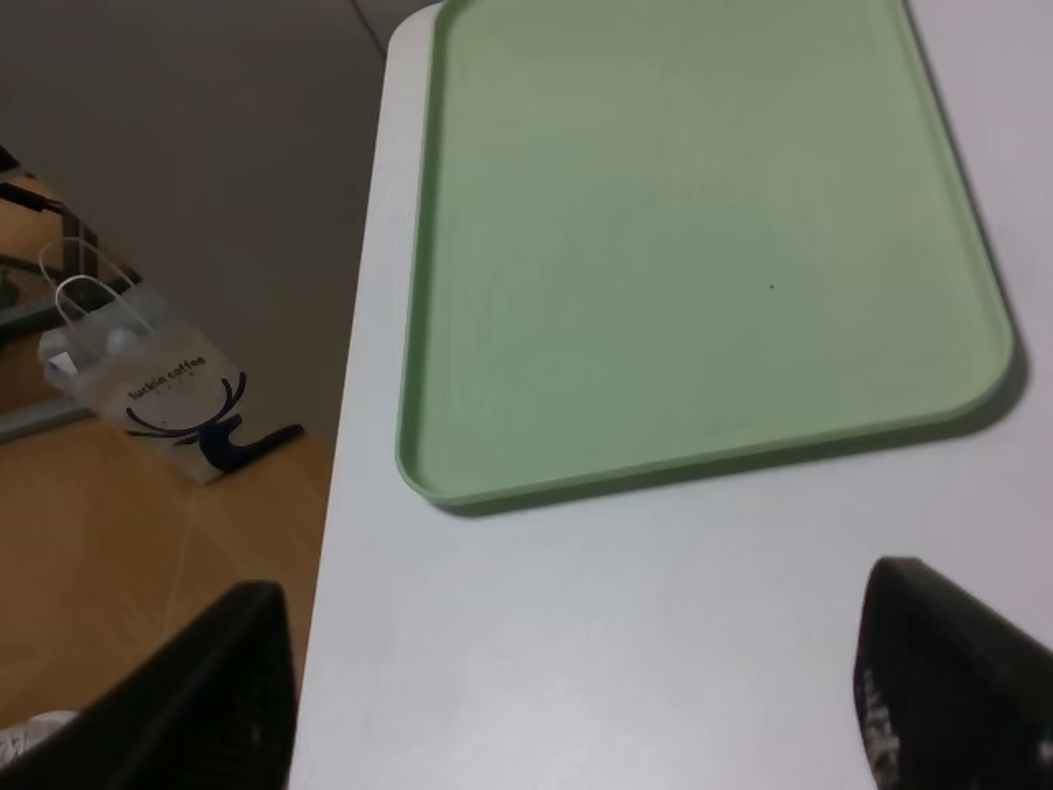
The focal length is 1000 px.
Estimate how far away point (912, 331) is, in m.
0.409
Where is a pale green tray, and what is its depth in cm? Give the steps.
Location: (700, 246)
Opposite edges: (417, 252), (986, 252)
Size in pixels = 986 − 417 = 569 px
Physical size ≈ 27.2 cm
Depth = focal length × physical size / size in pixels = 1000 × 27.2 / 569 = 47.8 cm
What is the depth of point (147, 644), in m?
1.510
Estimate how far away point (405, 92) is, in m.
0.624
